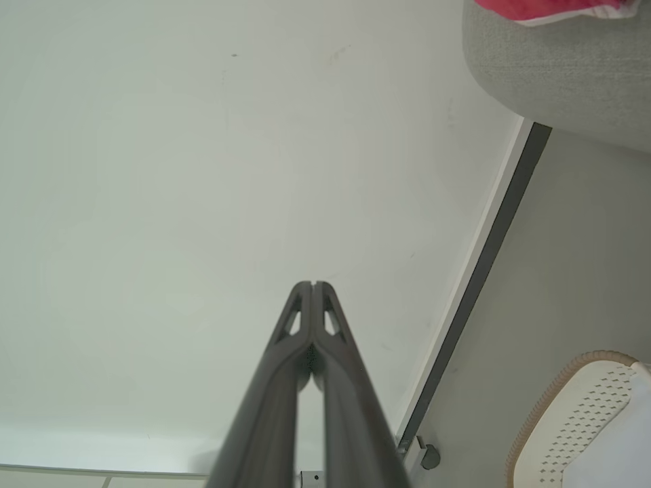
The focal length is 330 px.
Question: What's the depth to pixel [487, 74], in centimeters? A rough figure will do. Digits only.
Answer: 33

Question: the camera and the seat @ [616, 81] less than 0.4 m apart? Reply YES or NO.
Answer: YES

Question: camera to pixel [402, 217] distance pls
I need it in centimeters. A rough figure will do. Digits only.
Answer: 70

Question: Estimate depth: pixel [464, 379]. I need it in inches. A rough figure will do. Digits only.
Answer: 32

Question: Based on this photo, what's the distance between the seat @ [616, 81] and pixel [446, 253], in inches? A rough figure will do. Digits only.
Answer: 22

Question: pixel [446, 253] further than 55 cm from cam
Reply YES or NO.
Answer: YES

